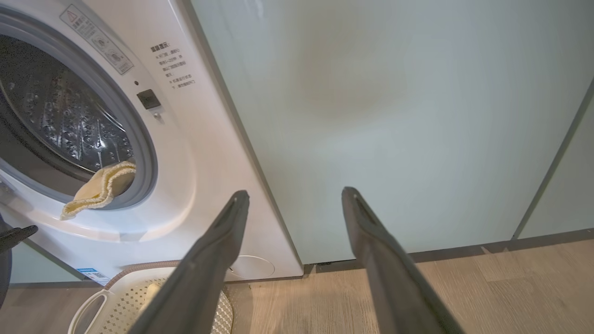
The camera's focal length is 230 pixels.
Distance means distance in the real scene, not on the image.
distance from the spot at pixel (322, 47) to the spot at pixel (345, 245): 36.2 centimetres
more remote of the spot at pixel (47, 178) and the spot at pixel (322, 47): the spot at pixel (47, 178)
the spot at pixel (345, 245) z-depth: 45.2 centimetres
